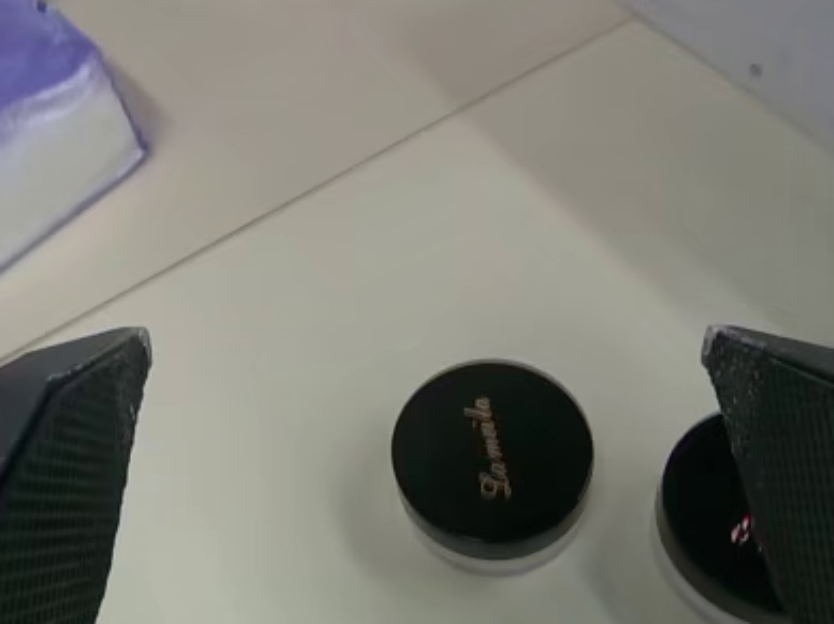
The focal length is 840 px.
The estimated width of the compact at 492,451 is 4.9 centimetres.
